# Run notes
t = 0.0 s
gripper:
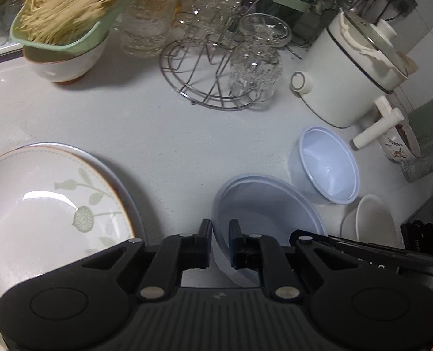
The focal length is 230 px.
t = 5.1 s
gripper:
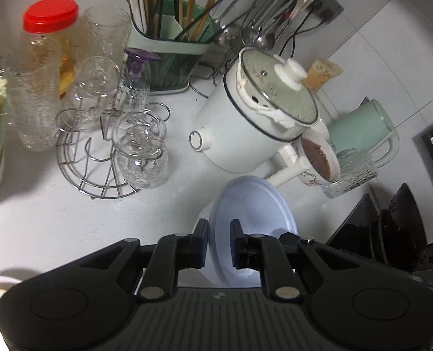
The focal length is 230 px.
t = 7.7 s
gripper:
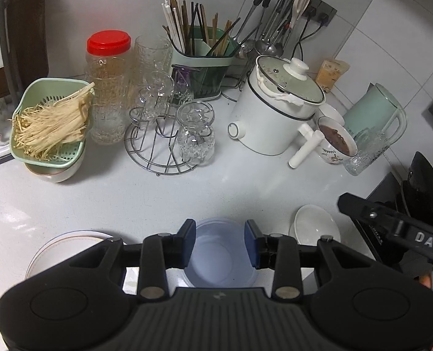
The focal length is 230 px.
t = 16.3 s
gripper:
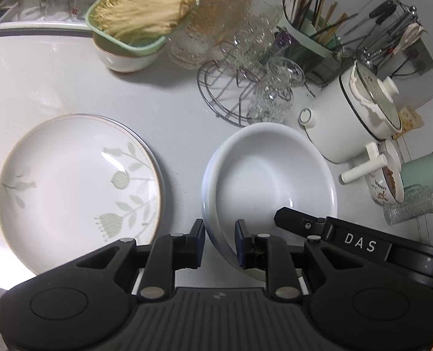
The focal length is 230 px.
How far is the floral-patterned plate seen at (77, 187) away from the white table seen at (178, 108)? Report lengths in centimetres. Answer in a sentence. The straight-line distance between the floral-patterned plate seen at (77, 187) and the white table seen at (178, 108) is 19.8 cm.
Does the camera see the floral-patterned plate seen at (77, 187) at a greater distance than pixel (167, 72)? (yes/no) no
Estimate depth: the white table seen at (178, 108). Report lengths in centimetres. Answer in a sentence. Along the camera's viewing axis, the white table seen at (178, 108) is 35.3 cm out.
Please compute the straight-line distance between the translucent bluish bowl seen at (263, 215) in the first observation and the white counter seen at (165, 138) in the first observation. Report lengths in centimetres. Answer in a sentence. A straight line from the translucent bluish bowl seen at (263, 215) in the first observation to the white counter seen at (165, 138) in the first observation would be 14.0 cm long.
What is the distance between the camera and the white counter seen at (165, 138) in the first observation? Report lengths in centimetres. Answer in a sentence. The white counter seen at (165, 138) in the first observation sits 26.3 cm from the camera.
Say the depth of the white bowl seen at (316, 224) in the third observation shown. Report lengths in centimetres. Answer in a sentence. Relative to the camera, the white bowl seen at (316, 224) in the third observation shown sits at a depth of 44.4 cm.
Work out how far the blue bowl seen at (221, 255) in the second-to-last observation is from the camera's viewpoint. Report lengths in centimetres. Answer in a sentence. The blue bowl seen at (221, 255) in the second-to-last observation appears at a camera distance of 36.8 cm.
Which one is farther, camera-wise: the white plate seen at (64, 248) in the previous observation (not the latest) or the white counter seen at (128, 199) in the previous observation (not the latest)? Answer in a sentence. Between the white plate seen at (64, 248) in the previous observation (not the latest) and the white counter seen at (128, 199) in the previous observation (not the latest), the one lying at greater depth is the white counter.
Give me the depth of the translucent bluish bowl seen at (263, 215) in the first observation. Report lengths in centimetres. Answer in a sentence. Seen from the camera, the translucent bluish bowl seen at (263, 215) in the first observation lies at a depth of 22.5 cm.
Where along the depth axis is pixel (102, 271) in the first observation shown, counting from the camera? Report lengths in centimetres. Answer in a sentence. Pixel (102, 271) in the first observation shown is at a depth of 6.6 cm.
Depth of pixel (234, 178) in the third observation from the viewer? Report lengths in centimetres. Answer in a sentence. Along the camera's viewing axis, pixel (234, 178) in the third observation is 47.2 cm out.
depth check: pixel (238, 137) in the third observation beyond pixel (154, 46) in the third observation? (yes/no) yes
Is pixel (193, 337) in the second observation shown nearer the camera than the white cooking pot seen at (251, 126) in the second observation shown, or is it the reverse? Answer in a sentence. Comparing pixel (193, 337) in the second observation shown and the white cooking pot seen at (251, 126) in the second observation shown, the smaller distance from the camera belongs to pixel (193, 337) in the second observation shown.
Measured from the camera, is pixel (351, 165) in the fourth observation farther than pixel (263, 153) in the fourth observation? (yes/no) yes
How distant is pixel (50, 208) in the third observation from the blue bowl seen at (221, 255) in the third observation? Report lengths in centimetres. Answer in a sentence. Between the blue bowl seen at (221, 255) in the third observation and pixel (50, 208) in the third observation, the distance is 29.9 cm.
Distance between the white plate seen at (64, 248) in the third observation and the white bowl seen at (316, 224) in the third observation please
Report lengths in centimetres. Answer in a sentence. The vector from the white plate seen at (64, 248) in the third observation to the white bowl seen at (316, 224) in the third observation has a length of 46.1 cm.
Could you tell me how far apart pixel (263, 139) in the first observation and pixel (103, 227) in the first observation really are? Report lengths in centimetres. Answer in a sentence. The estimated distance from pixel (103, 227) in the first observation to pixel (263, 139) in the first observation is 23.5 cm.
